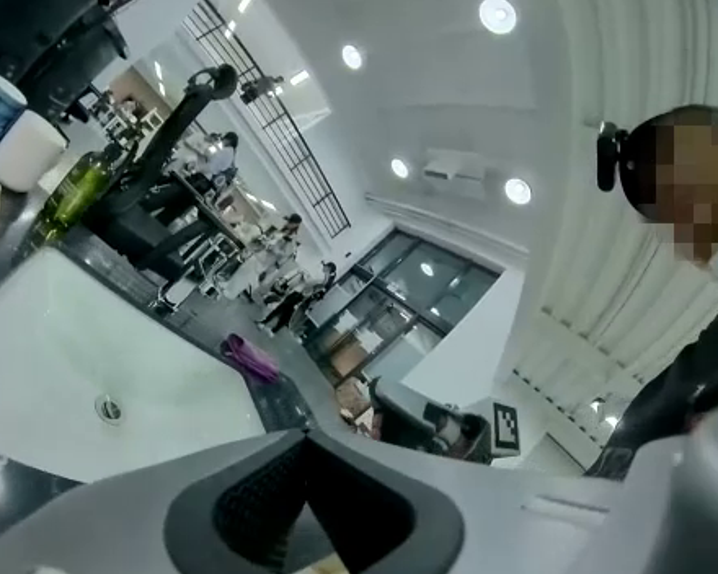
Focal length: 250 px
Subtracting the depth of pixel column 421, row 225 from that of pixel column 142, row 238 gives -5.77 meters.
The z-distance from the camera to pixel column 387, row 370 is 4.98 meters.
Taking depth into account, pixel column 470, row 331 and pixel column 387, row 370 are 1.80 meters apart.
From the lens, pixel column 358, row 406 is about 4.25 meters away.
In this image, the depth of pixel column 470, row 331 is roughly 4.52 meters.
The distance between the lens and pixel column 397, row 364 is 5.03 meters.
